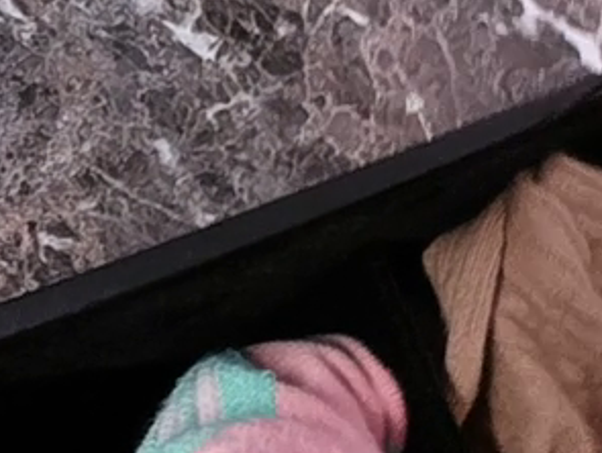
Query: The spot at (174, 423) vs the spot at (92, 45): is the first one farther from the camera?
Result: no
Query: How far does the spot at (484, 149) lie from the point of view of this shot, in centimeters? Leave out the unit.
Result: 12.5
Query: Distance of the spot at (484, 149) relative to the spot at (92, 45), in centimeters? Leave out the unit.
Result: 13.2
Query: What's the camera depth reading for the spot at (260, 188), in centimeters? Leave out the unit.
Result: 19.7
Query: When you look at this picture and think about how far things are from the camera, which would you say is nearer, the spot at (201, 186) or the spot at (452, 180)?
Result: spot at (452, 180)
